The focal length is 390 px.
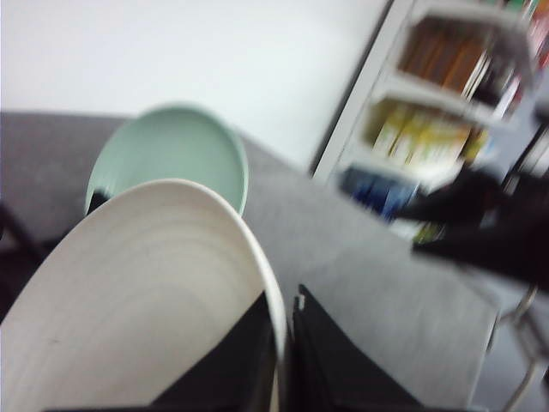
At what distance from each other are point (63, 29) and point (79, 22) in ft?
0.093

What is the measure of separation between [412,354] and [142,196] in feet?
1.424

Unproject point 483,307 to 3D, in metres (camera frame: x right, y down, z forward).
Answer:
(0.346, 0.179, 0.687)

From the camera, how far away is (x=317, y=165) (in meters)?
1.700

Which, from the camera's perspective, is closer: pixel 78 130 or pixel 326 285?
pixel 326 285

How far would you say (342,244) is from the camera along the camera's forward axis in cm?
69.5

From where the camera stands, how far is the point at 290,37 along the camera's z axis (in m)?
1.103

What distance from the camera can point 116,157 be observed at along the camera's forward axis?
1.494ft

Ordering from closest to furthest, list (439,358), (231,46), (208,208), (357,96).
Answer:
(208,208) → (439,358) → (231,46) → (357,96)

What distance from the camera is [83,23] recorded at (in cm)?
66.9

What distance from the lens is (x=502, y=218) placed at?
0.243m

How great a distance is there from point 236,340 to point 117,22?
779 millimetres

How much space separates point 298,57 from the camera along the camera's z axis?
1.182 m

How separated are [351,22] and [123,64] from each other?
0.813 metres

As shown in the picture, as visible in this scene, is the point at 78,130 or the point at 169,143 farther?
the point at 78,130

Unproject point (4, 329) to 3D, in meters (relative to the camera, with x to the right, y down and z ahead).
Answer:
(-0.131, 0.058, 0.182)

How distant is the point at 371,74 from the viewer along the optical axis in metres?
1.500

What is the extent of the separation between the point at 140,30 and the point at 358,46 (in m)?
0.876

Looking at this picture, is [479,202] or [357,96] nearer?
[479,202]

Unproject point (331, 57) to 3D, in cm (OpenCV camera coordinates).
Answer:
(15.4, -49.7, 131.6)

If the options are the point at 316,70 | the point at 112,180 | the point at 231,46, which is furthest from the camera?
the point at 316,70

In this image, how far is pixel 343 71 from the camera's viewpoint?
55.87 inches

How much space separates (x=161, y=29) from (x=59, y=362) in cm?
76.4
